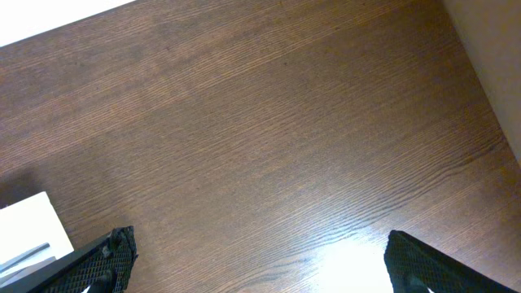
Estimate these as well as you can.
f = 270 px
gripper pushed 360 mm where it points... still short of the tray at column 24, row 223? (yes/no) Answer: no
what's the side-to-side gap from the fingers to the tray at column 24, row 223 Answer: left 275 mm
